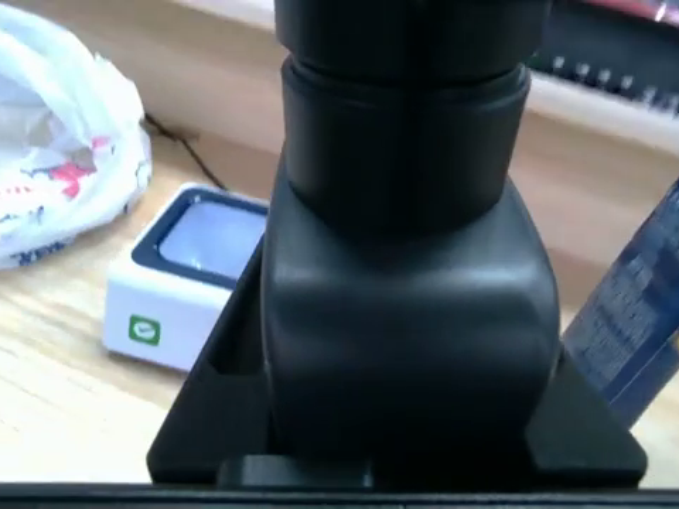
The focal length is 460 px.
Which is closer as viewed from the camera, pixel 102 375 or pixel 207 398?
pixel 207 398

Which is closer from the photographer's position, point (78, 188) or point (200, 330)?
point (200, 330)

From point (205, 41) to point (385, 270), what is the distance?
58.8 centimetres

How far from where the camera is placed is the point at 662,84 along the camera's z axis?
1.696 metres

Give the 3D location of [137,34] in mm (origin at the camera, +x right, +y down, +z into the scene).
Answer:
(-251, -274, 578)

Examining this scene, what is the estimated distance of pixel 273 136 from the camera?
23.40 inches

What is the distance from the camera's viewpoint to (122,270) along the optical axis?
0.836ft

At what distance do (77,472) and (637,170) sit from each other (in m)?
0.536

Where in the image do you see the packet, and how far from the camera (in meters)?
(678, 297), 0.216 meters

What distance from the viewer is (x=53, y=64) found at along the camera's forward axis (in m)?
0.429

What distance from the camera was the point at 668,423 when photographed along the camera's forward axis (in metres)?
0.345

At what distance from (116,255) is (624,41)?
1931 millimetres

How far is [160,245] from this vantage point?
0.905 feet

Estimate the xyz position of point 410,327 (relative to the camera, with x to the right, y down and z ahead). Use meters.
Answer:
(0.009, 0.009, 0.057)

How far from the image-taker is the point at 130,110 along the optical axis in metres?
0.420

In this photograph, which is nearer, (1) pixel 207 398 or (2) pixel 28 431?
(1) pixel 207 398

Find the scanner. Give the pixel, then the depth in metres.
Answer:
(190, 276), 0.260 metres

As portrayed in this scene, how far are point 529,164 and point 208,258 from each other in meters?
0.382

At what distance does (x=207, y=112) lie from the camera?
0.604 metres
